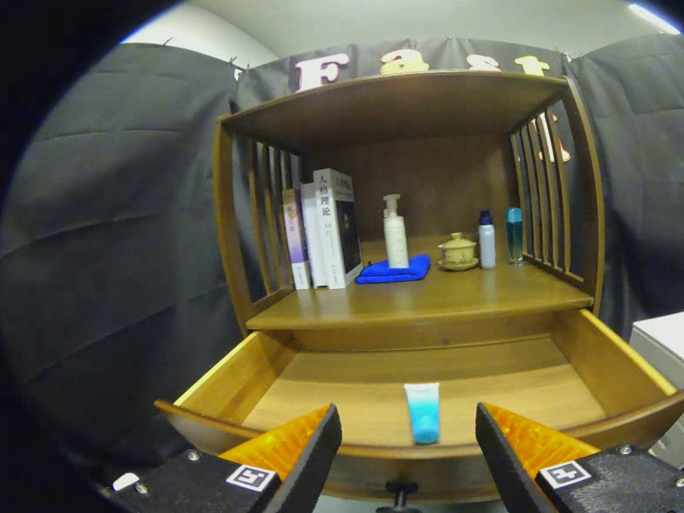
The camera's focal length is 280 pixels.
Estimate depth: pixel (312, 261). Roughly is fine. 59 cm.
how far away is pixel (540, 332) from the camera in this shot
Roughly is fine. 38 cm.
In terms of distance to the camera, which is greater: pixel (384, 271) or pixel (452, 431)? Pixel (384, 271).
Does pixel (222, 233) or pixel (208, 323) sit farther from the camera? Pixel (208, 323).
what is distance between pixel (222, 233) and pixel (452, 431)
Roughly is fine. 44 cm.
